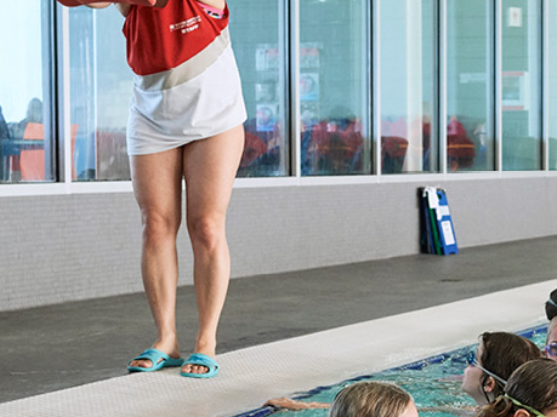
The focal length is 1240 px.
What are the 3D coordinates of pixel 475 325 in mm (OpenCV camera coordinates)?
(861, 516, 5398)

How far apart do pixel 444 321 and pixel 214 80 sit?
5.81 ft

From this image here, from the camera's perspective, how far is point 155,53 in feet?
14.4

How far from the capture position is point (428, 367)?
4541mm

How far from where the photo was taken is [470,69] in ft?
39.0

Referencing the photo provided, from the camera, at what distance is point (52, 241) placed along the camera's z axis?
7026mm

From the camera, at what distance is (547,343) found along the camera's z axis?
4065 mm

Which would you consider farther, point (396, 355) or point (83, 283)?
point (83, 283)

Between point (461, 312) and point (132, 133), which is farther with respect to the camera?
point (461, 312)

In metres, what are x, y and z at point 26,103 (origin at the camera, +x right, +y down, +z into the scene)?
(-1.40, -0.59, 7.24)

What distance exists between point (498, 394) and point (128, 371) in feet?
4.70

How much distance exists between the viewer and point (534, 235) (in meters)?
12.5

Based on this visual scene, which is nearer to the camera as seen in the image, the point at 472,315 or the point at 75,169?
the point at 472,315

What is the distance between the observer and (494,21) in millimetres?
12124

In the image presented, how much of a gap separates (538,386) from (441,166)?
26.4 ft

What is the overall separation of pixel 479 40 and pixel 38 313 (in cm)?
671

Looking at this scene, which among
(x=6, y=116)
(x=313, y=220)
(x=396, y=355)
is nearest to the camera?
(x=396, y=355)

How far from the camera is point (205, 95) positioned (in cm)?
438

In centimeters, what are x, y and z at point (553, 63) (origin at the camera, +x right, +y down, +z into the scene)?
(302, -160, 1342)

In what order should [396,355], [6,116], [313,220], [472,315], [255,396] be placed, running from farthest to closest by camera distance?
1. [313,220]
2. [6,116]
3. [472,315]
4. [396,355]
5. [255,396]

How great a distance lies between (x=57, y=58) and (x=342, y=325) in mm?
2671

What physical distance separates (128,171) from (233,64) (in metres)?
3.44

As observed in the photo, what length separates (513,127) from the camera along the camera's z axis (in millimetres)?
12666
